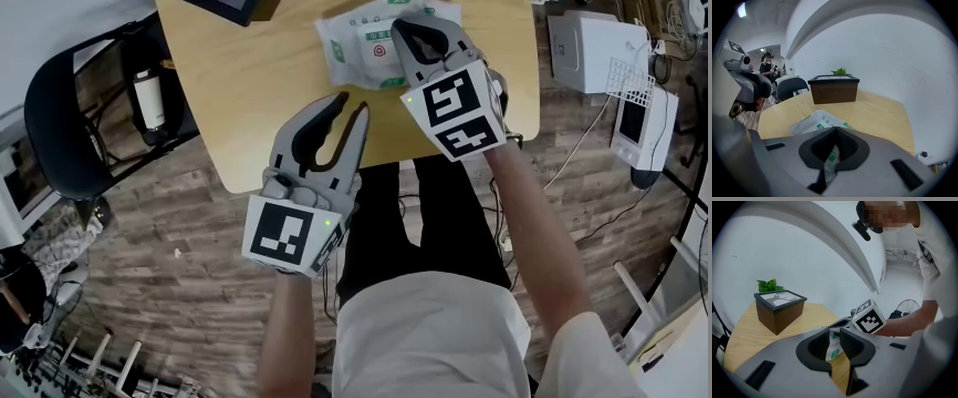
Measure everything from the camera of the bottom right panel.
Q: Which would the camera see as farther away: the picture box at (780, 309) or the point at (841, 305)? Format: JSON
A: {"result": "point at (841, 305)"}
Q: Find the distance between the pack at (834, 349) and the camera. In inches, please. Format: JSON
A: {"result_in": 6.2}
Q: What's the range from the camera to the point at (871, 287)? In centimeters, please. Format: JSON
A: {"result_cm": 158.6}
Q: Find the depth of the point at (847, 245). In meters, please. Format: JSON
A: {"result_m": 0.537}
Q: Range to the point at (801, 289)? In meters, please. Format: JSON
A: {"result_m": 0.453}
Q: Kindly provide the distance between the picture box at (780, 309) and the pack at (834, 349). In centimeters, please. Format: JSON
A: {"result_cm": 21.5}
